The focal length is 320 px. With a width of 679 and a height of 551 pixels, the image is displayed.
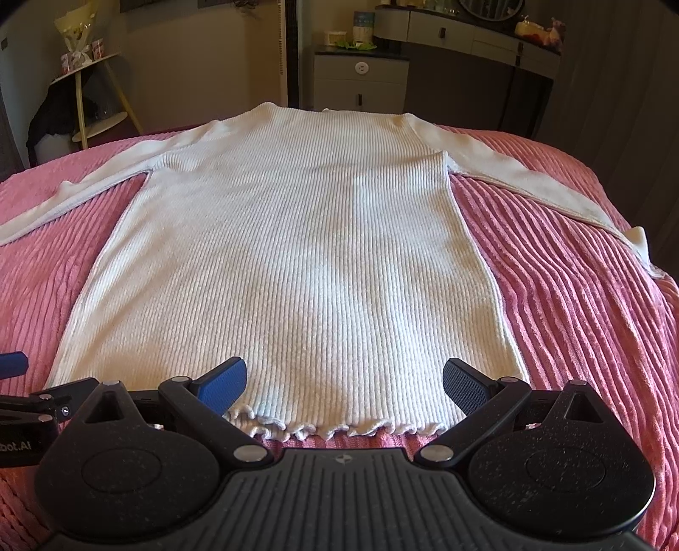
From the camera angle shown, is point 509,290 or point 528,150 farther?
point 528,150

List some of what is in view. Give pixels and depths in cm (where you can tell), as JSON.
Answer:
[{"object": "dark dressing table", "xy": [475, 40], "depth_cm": 91.7}, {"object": "small round side table", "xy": [92, 68]}, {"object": "wrapped bouquet", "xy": [74, 31]}, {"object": "grey bedside cabinet", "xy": [361, 80], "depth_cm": 108.2}, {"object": "round mirror", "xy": [492, 6]}]

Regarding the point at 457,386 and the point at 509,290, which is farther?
the point at 509,290

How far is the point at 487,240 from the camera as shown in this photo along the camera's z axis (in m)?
0.27

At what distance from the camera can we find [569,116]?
0.98 m

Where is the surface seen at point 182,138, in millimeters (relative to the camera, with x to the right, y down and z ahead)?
(-274, -255, 438)

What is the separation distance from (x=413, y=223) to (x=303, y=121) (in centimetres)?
28.5

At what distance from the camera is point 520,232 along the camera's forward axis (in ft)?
0.92

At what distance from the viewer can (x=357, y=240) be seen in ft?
0.87

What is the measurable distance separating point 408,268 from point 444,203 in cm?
10.5

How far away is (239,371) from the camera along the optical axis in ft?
0.40

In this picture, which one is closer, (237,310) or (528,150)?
(237,310)

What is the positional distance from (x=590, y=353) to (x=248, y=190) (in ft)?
1.18

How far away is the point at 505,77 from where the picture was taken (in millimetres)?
1324

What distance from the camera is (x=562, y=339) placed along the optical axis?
20.6 centimetres

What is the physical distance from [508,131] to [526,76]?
1.259 feet

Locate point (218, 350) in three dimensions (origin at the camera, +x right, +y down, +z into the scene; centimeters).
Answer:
(-8.3, 4.0, 19.5)

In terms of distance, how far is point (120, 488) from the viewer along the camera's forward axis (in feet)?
0.13
